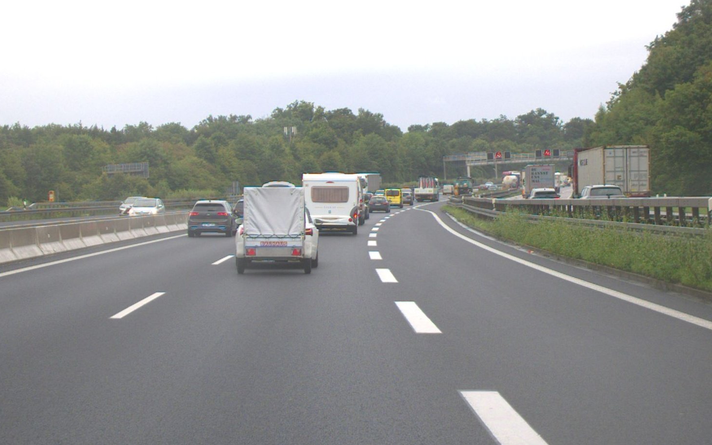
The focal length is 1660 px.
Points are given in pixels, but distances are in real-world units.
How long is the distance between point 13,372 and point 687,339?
7830 millimetres

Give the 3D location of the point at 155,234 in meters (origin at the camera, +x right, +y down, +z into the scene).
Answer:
(-7.55, 0.44, 62.41)

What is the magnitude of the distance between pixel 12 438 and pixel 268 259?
23533 mm

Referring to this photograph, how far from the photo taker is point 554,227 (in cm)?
5181

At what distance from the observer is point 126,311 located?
22.9m

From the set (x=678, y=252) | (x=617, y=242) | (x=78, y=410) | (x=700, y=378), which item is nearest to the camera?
(x=78, y=410)

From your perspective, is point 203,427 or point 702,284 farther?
point 702,284

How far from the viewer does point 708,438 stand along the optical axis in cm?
1097

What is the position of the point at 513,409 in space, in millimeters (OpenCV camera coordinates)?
(1162, 1378, 12345)

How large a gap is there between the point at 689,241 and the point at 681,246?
26cm

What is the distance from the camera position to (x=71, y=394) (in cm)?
1304

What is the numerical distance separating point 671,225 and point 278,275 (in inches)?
319

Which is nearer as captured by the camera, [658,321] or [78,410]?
[78,410]

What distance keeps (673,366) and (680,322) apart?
6.01 metres

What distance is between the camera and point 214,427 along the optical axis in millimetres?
11158

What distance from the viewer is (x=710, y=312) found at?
924 inches

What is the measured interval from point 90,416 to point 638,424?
3869 millimetres

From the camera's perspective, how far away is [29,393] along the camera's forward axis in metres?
13.1

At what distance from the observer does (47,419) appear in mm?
11708

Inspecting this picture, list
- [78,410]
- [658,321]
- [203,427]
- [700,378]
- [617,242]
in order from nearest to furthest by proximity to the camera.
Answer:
[203,427] < [78,410] < [700,378] < [658,321] < [617,242]

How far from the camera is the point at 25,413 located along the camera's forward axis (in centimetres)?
1202

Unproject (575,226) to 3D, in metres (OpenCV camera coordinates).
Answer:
(6.10, 0.12, 46.46)
